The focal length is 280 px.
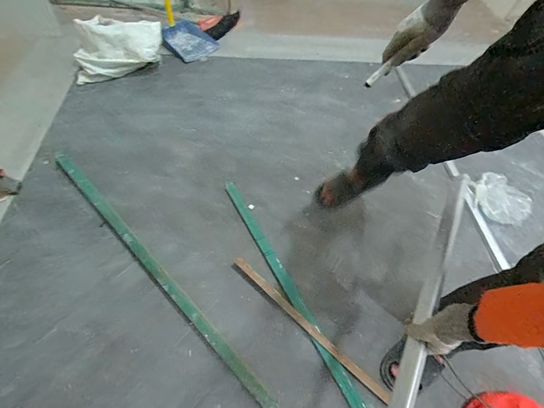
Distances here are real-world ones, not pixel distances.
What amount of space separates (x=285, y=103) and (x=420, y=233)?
0.968 m

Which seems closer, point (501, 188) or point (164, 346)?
point (164, 346)

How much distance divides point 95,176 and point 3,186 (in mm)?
304

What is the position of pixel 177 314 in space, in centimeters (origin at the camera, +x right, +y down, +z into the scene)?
(-29.8, 35.0, 88.2)

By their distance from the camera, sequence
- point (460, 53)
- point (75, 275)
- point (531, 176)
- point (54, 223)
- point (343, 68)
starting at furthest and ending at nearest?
point (460, 53) → point (343, 68) → point (531, 176) → point (54, 223) → point (75, 275)

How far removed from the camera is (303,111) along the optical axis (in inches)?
61.24

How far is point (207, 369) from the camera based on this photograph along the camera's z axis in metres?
0.808

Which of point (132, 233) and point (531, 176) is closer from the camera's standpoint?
point (132, 233)

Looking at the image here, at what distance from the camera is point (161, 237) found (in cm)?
102.9

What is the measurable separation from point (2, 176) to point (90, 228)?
37.7 centimetres

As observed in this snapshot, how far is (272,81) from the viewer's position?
5.476 feet

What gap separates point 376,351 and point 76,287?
0.987 meters

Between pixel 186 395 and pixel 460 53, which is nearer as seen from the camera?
pixel 186 395

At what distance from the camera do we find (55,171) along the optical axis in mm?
1146

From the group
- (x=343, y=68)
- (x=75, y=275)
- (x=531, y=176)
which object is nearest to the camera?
(x=75, y=275)

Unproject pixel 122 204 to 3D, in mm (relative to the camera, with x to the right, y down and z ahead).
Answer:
(-583, 0, 1085)

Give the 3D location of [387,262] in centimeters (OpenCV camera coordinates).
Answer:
(44.5, 22.3, 107.9)

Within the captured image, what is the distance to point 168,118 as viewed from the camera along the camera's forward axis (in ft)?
4.643

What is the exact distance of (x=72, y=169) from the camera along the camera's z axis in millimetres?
1136

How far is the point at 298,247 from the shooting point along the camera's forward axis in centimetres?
105.3

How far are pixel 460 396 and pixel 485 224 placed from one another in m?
0.672

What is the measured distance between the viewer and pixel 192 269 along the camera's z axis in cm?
97.0

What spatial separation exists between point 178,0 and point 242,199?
5.774ft
